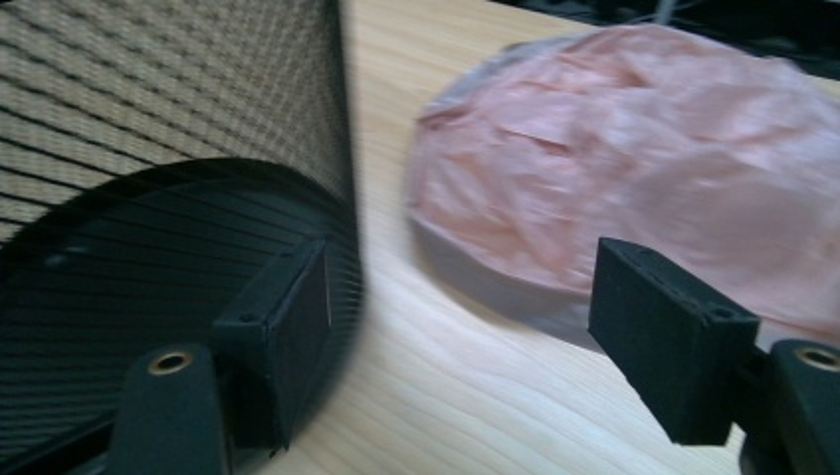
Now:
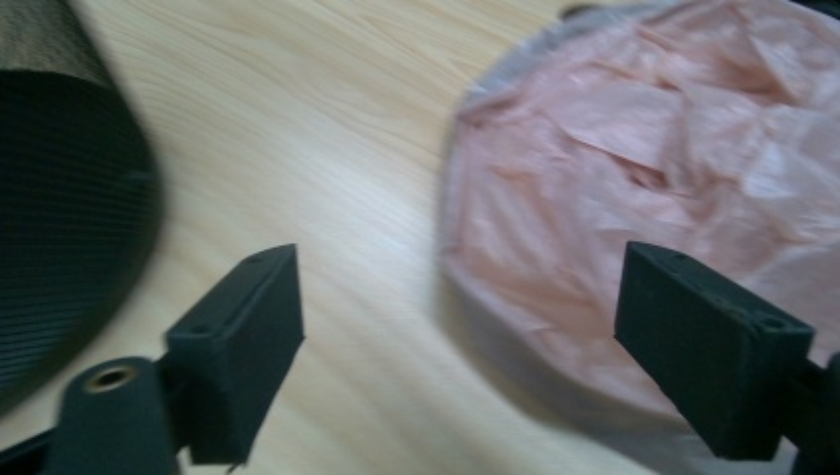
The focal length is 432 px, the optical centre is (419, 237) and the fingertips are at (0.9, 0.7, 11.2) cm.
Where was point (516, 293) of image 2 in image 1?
[462, 233]
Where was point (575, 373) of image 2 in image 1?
[503, 271]
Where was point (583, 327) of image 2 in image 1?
[509, 248]
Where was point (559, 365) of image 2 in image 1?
[492, 267]
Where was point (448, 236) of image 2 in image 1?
[411, 195]
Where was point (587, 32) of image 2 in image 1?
[518, 60]
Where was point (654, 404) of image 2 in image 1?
[558, 285]
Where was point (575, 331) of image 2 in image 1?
[503, 251]
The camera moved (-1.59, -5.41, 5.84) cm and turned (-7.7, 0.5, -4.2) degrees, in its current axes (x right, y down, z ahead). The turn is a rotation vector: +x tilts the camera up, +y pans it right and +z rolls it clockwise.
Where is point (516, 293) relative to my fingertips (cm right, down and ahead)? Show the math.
Same point in image 1: (462, 233)
Lens distortion: small
Corrected for the turn = (462, 233) rotated by (7.7, -0.5, 4.2) degrees = (461, 178)
Disparity in y = 178 - 293 = -115 px
Pixels from centre = 178 - 237 = -59 px
Depth = (focal length · move down - pixels from centre · move ahead) / disparity = (432 · (-5.41) - (-59) · 5.84) / (-115) = (-2337.12 - (-344.56)) / (-115) = -1992.56 / (-115) = 17.3 cm
Right of the camera = (x - centre x) · depth / focal length = (516 - 419) · 17.3 / 432 = 3.9 cm
Down from the camera = (y - centre y) · depth / focal length = (293 - 237) · 17.3 / 432 = 2.2 cm
Offset = (right, down, depth) - fingertips = (3.9, 2.2, 17.3) - (0.9, 0.7, 11.2) = (3.0, 1.5, 6.1) cm
Between the fingers? no
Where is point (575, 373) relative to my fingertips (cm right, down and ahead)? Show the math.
Same point in image 1: (503, 271)
Lens distortion: small
Corrected for the turn = (503, 271) rotated by (7.7, -0.5, 4.2) degrees = (498, 219)
Disparity in y = 219 - 373 = -154 px
Pixels from centre = 219 - 237 = -18 px
Depth = (focal length · move down - pixels from centre · move ahead) / disparity = (432 · (-5.41) - (-18) · 5.84) / (-154) = (-2337.12 - (-105.12)) / (-154) = -2232 / (-154) = 14.5 cm
Right of the camera = (x - centre x) · depth / focal length = (575 - 419) · 14.5 / 432 = 5.2 cm
Down from the camera = (y - centre y) · depth / focal length = (373 - 237) · 14.5 / 432 = 4.6 cm
Offset = (right, down, depth) - fingertips = (5.2, 4.6, 14.5) - (0.9, 0.7, 11.2) = (4.3, 3.9, 3.3) cm
Between the fingers? no
